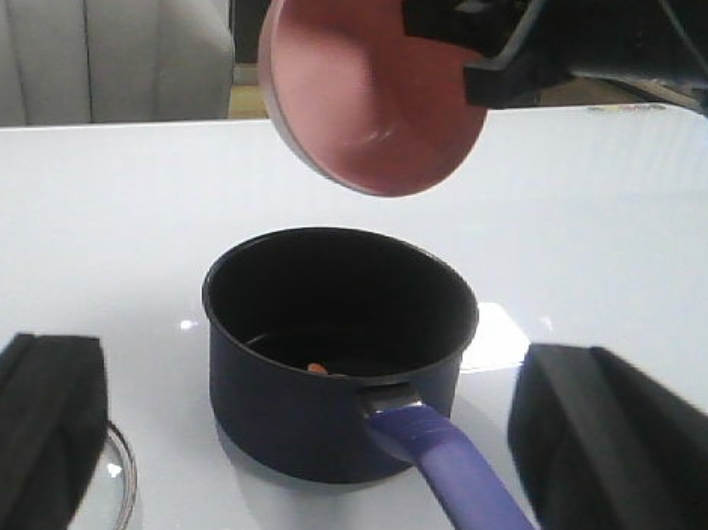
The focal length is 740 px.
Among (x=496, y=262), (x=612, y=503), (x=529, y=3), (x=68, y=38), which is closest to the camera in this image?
(x=612, y=503)

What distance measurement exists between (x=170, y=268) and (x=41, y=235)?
0.427 feet

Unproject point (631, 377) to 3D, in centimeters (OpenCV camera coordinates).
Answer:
(3.4, 1.4, 9.5)

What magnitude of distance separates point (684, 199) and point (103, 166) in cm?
65.1

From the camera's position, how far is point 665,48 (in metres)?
0.322

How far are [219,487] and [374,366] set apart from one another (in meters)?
0.149

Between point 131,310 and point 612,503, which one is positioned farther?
point 131,310

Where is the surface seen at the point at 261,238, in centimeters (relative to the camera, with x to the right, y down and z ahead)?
(-6.5, -1.8, 51.4)

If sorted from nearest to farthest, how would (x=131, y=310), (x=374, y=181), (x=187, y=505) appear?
(x=374, y=181), (x=187, y=505), (x=131, y=310)

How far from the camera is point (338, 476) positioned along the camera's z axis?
0.433m

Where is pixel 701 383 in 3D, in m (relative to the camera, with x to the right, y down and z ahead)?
(0.252, 0.085, 0.567)

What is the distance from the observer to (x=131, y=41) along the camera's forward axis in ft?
4.210

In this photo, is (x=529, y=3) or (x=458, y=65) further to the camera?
(x=458, y=65)

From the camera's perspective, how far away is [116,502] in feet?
1.367

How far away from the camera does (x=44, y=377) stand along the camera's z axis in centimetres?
9.0

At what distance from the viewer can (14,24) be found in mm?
1194

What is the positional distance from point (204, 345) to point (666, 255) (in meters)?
0.462

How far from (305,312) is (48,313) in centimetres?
19.5

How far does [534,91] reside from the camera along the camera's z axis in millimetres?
331

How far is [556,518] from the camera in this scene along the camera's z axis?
0.094 m

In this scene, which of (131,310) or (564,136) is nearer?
(131,310)

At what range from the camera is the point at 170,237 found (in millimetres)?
671
